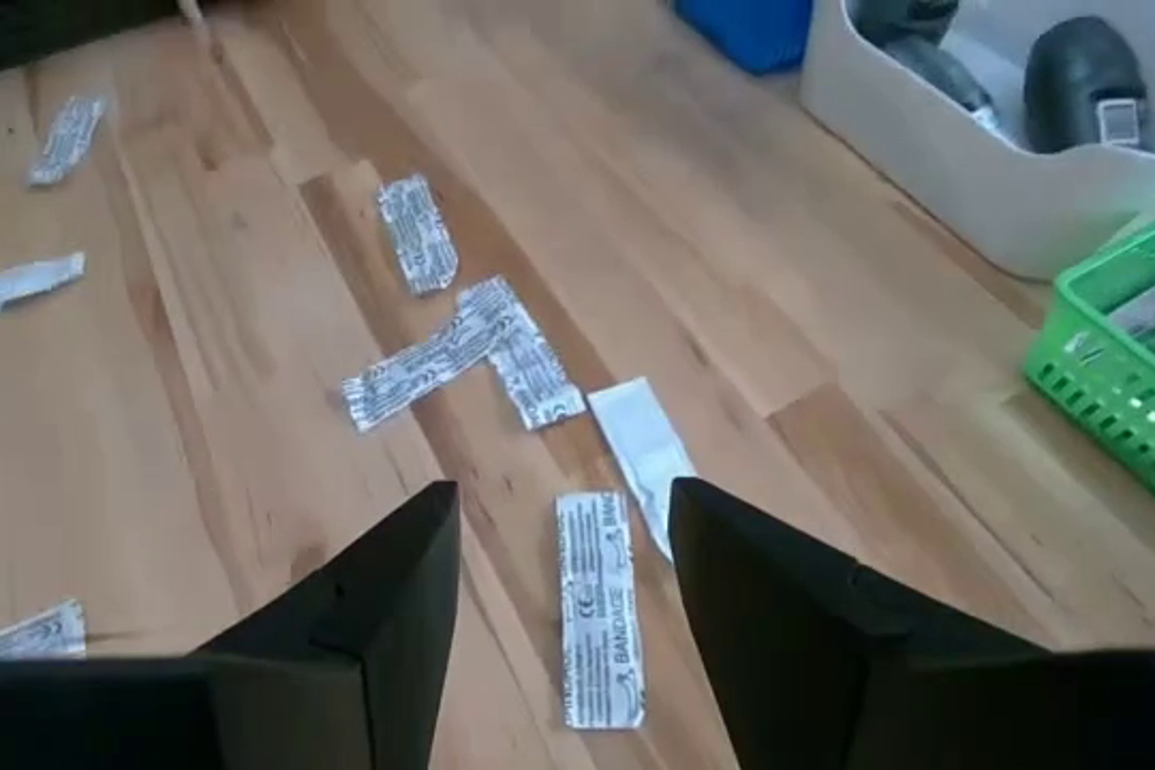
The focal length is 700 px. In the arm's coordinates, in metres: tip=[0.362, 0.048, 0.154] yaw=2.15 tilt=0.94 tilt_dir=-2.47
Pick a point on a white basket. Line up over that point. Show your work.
White basket: pixel (1036, 206)
Going straight down, the gripper lands at: (595, 685)
Error right in the image ≈ 0.203 m
Error up in the image ≈ 0.184 m
Image right, in the arm's axes = (cos(yaw), sin(yaw)) = (cos(2.15), sin(2.15)) = (-0.547, 0.837)
Image up, in the arm's axes = (-sin(yaw), cos(yaw)) = (-0.837, -0.547)
Move = error right × image right + error up × image up = 0.203 × (-0.547, 0.837) + 0.184 × (-0.837, -0.547) = (-0.265, 0.069) m
Target = tip + move = (0.362, 0.048) + (-0.265, 0.069) = (0.097, 0.117) m
Length of the move = √((-0.265)² + 0.069²) = 0.274 m
Lined up before moving (within 0.02 m)? 0.274 ≥ 0.02, so no
